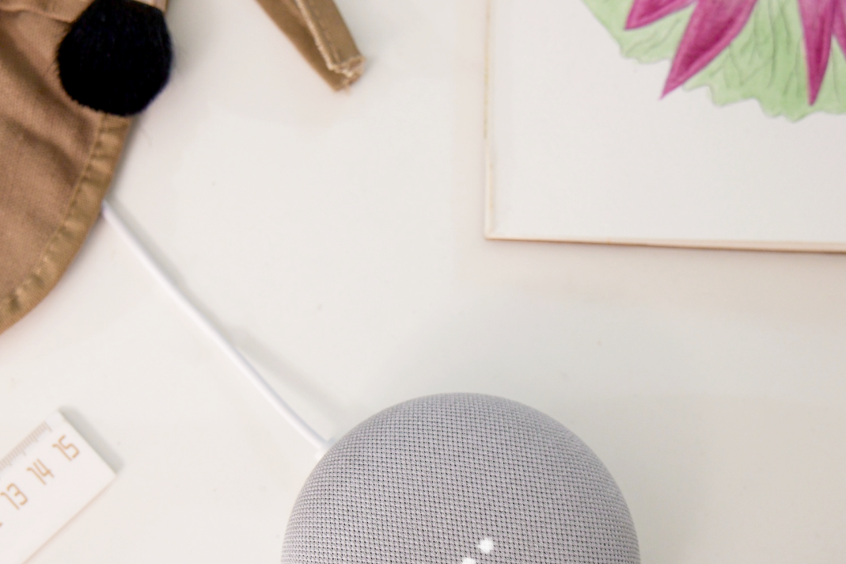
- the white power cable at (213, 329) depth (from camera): 0.29 metres
